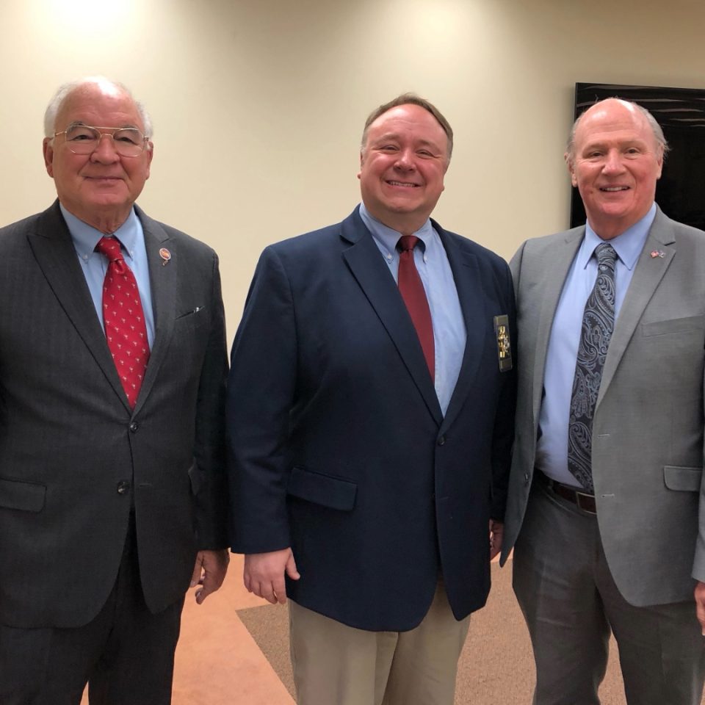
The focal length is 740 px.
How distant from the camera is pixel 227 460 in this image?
1.71 metres

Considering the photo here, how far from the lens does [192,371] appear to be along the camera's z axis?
1.66 meters

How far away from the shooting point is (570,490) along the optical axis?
1.82 m

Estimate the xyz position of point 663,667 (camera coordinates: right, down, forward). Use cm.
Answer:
(74, 75, 176)

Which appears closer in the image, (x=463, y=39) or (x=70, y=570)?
(x=70, y=570)

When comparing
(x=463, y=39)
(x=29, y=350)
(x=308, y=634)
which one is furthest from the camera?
(x=463, y=39)

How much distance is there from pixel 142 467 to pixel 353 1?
10.2 feet

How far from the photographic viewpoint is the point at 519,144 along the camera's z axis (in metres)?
4.23

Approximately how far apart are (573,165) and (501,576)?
82.3 inches

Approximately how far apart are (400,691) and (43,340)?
1.18 meters

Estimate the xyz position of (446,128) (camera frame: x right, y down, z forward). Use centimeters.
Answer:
(23, -55, 181)

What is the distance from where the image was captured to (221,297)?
1.79 m

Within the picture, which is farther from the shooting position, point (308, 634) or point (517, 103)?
point (517, 103)

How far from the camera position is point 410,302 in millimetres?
1700

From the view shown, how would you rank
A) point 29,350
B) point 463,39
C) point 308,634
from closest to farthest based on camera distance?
point 29,350 < point 308,634 < point 463,39

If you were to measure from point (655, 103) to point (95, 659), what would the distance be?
4144 mm

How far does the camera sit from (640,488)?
5.60 ft

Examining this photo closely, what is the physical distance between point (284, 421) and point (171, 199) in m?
2.35

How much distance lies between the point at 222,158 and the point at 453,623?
2.69 metres

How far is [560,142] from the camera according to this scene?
169 inches

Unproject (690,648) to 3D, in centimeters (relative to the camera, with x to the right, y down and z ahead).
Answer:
(80, 70, 175)

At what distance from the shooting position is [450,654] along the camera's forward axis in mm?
1798
